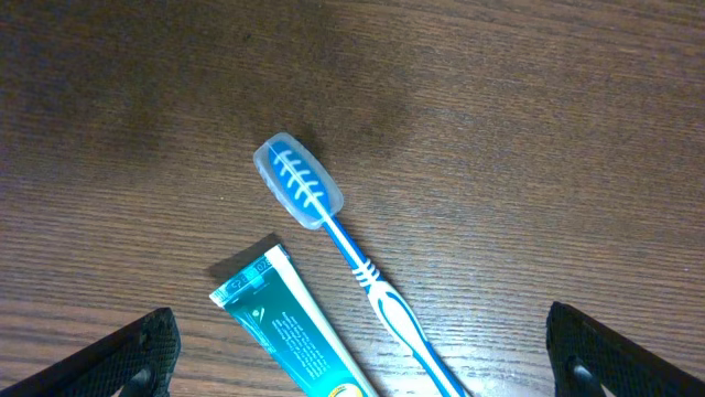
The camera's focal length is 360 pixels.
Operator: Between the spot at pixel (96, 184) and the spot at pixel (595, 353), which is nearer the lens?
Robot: spot at pixel (595, 353)
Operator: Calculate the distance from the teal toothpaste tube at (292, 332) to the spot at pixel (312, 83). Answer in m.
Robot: 0.101
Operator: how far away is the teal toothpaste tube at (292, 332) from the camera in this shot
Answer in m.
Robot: 0.145
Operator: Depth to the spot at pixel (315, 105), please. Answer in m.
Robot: 0.146
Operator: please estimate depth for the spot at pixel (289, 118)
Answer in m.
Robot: 0.146
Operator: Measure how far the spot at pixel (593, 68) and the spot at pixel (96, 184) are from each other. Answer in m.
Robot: 0.215
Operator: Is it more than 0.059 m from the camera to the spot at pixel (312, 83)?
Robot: Yep.
